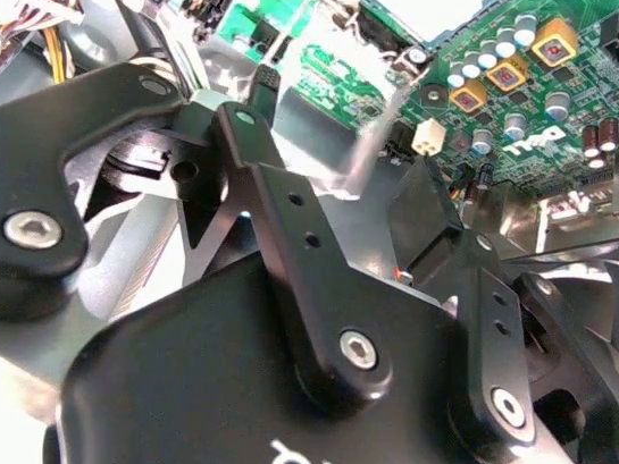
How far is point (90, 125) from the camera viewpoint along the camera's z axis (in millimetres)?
83

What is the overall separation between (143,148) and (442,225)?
3.38 inches

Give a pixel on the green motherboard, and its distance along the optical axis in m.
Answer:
(537, 84), 0.169 m

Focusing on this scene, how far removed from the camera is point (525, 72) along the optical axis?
0.529 ft

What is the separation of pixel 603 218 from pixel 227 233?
0.189 m

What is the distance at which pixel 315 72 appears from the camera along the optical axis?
206 millimetres

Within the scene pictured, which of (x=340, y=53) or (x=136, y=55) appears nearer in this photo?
(x=340, y=53)

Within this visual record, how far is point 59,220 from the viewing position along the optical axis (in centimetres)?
6.6

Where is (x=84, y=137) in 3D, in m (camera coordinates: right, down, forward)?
(-0.041, -0.017, 0.081)

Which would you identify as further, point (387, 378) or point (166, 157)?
point (166, 157)

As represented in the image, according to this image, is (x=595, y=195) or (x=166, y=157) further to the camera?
(x=595, y=195)

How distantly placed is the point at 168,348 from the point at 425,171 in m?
0.115

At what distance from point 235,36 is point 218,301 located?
0.163 meters

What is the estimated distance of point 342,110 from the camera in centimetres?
22.3

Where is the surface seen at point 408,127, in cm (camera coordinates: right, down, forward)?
(4.7, -5.0, 21.5)

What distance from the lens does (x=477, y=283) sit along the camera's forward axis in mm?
104

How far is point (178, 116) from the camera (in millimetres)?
107

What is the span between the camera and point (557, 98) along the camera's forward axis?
16.8 cm
